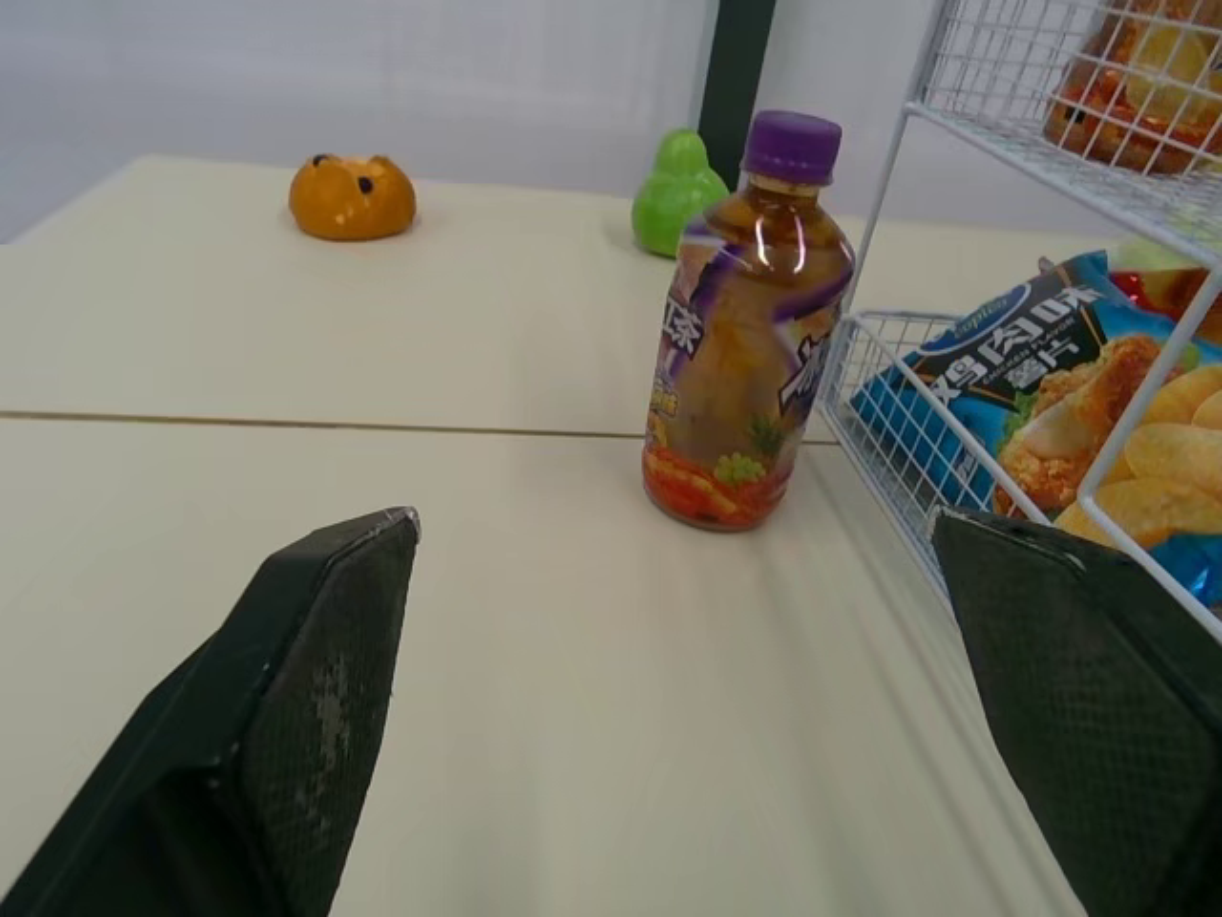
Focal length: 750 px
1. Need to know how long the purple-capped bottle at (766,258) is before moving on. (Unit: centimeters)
Approx. 15.2 cm.
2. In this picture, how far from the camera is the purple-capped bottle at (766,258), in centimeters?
Approx. 24.5 cm.
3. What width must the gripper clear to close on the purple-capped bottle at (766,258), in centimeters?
Approx. 5.9 cm.
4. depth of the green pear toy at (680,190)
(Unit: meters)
Approx. 0.536 m.
